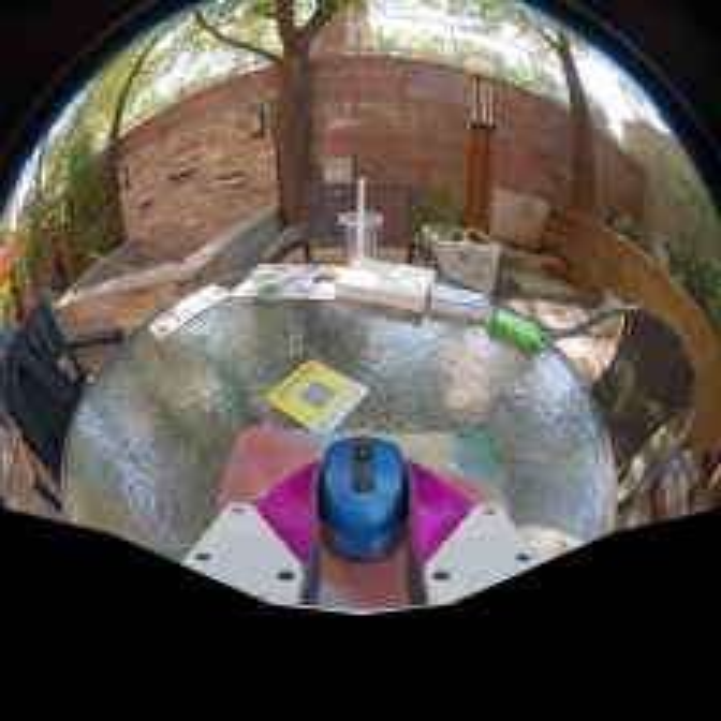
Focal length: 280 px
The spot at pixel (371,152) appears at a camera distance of 2.5 m.
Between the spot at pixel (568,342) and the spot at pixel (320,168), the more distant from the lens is the spot at pixel (320,168).
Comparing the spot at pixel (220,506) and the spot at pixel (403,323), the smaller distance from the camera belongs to the spot at pixel (220,506).
